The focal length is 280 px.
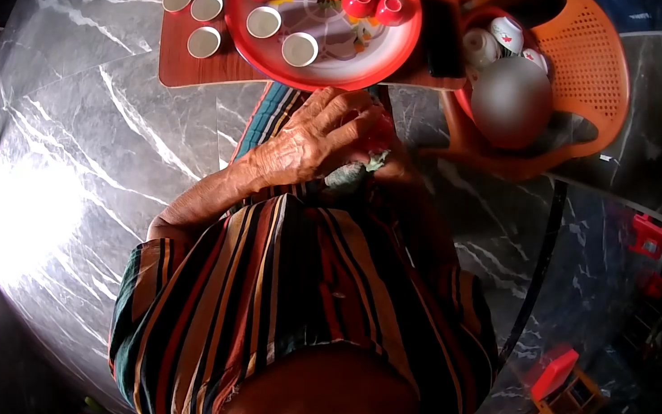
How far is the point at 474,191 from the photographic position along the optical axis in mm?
1083

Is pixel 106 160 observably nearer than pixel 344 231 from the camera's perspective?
No

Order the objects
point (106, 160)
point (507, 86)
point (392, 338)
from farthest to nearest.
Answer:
point (106, 160), point (507, 86), point (392, 338)

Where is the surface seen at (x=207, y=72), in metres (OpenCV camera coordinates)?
(-0.211, -0.234, 0.405)

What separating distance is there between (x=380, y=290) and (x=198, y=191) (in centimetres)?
24.4

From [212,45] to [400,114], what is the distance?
36.1cm

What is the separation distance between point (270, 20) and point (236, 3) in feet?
0.234

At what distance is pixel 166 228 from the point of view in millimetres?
313

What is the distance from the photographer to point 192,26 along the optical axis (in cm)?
37.3

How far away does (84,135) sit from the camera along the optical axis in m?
0.816

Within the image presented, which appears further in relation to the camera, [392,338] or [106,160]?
[106,160]

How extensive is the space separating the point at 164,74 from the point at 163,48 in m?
0.054

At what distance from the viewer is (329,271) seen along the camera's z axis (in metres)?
0.246

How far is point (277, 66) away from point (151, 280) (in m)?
0.362

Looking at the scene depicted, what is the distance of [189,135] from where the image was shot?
876 mm

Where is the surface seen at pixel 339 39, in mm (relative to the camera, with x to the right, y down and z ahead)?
(21, -289, 416)

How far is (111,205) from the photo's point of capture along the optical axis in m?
0.923

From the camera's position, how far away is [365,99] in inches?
10.16

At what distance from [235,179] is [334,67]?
0.863ft

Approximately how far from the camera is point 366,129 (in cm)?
26.2

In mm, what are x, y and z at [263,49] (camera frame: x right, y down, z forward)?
(-107, -260, 394)

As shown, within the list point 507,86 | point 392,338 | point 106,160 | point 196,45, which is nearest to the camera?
point 392,338

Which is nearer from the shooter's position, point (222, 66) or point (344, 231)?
point (344, 231)
